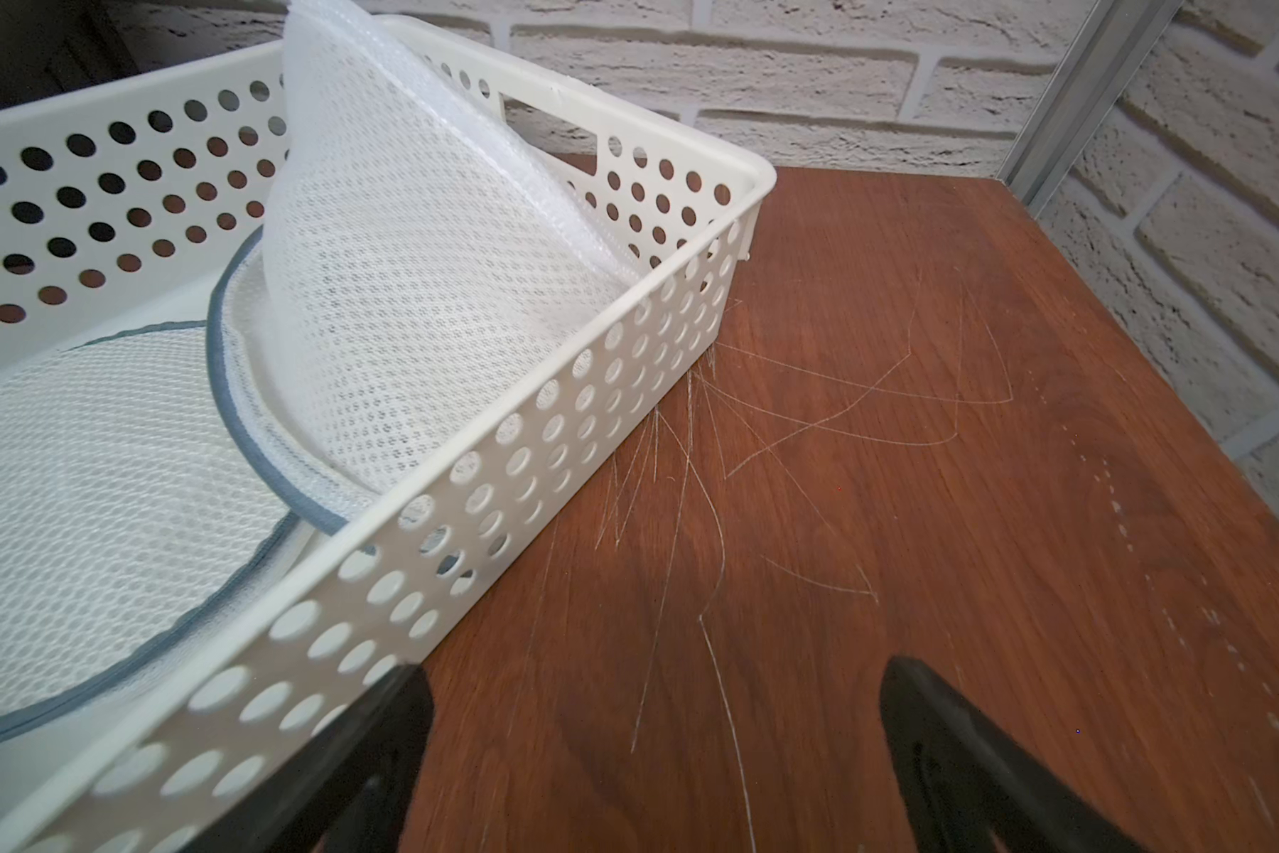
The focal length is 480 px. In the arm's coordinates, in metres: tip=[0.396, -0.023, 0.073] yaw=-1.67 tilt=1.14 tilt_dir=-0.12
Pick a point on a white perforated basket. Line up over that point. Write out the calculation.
White perforated basket: at (144, 161)
Spot straight below the gripper: (647, 737)
Offset right in the picture: about -0.233 m
Offset up in the picture: about 0.194 m
Picture right, in the arm's axes = (cos(yaw), sin(yaw)) = (cos(-1.67), sin(-1.67)) = (-0.099, -0.995)
Picture up, in the arm's axes = (-sin(yaw), cos(yaw)) = (0.995, -0.099)
Move = offset right * picture right + offset up * picture up = -0.233 * (-0.099, -0.995) + 0.194 * (0.995, -0.099) = (0.216, 0.213) m
Target = tip + move = (0.396, -0.023) + (0.216, 0.213) = (0.612, 0.190) m
Length of the move = sqrt(0.216^2 + 0.213^2) = 0.303 m
Lined up before the move (within 0.02 m)? 0.303 >= 0.02, so no
